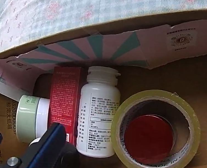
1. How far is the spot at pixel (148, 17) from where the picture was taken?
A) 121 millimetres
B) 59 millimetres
A
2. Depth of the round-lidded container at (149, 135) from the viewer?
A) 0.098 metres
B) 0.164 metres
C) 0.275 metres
B
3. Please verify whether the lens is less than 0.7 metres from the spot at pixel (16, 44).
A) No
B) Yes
B
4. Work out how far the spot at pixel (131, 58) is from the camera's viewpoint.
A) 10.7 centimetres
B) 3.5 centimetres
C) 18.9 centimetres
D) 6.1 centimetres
C
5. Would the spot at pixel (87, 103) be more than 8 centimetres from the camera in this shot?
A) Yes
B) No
A
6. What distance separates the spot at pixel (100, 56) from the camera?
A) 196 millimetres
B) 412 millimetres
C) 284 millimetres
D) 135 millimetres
A
